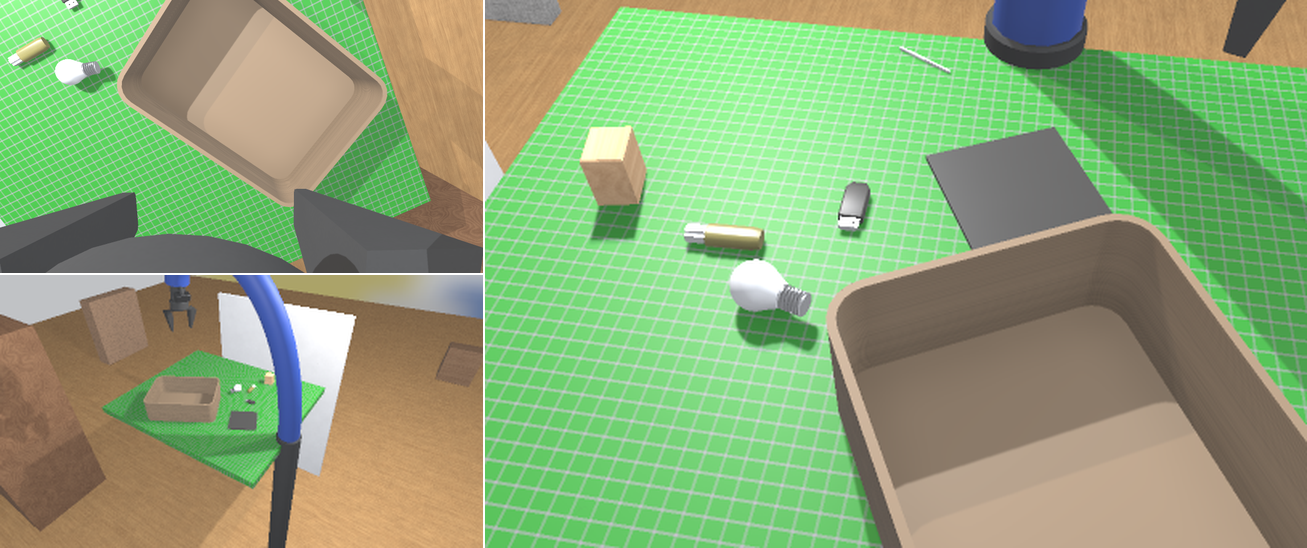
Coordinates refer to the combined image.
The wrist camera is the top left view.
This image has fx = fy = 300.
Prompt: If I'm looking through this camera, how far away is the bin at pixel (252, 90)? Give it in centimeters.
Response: about 42.6 cm

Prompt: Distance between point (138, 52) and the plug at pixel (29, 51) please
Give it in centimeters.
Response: about 17.6 cm

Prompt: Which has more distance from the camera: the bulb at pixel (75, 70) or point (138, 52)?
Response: the bulb at pixel (75, 70)

